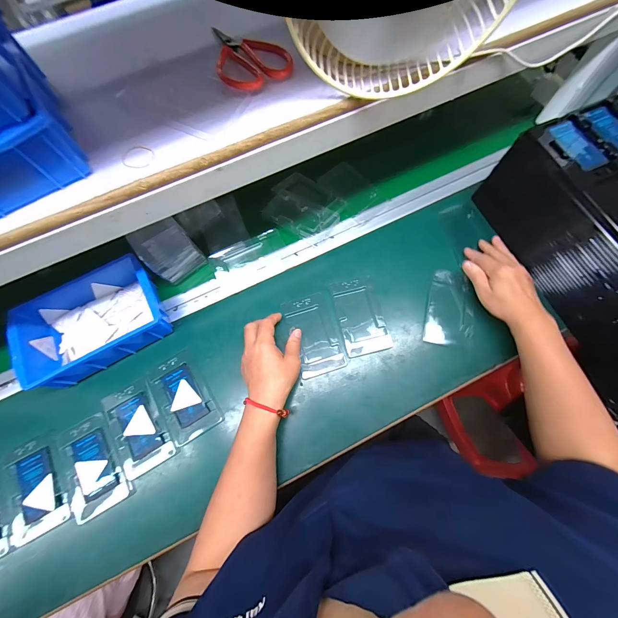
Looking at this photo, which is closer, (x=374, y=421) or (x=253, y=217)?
(x=374, y=421)

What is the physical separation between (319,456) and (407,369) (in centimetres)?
18.7

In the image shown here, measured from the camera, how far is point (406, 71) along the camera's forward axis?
1.035 feet

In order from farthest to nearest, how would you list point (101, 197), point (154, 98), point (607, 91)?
point (607, 91), point (154, 98), point (101, 197)

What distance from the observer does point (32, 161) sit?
25.3 centimetres

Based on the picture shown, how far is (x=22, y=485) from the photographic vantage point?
0.405m

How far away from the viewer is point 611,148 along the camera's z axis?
1.278ft

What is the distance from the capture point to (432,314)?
472 mm

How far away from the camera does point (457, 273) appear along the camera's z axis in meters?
0.484

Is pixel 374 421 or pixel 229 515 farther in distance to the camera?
pixel 374 421

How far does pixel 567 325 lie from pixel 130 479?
0.706 metres

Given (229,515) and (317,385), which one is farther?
(317,385)

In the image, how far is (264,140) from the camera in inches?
12.14

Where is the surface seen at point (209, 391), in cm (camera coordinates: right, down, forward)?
(-15.3, 12.7, 44.1)

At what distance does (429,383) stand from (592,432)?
0.184 m

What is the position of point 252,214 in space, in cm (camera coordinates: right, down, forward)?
(-11.2, -18.8, 56.7)

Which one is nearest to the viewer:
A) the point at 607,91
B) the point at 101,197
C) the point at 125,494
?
the point at 101,197

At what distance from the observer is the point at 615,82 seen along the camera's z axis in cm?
47.1

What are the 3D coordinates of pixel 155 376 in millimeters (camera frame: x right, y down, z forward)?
(-235, 104, 439)

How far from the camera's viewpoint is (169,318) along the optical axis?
1.569 ft

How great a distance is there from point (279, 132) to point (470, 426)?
3.516 feet

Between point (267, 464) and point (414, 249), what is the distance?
421mm

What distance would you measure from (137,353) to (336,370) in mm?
320
